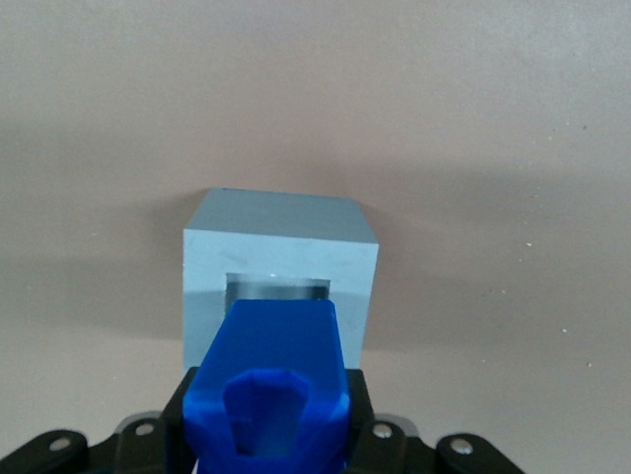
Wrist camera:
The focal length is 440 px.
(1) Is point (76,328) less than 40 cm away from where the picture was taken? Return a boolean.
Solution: true
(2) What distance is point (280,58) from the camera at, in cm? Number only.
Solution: 24.7
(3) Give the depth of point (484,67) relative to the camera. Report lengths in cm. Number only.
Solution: 25.7
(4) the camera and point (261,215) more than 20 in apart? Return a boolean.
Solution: false
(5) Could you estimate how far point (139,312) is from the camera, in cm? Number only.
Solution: 29.6
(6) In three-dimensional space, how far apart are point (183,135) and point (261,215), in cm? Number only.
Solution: 7.6
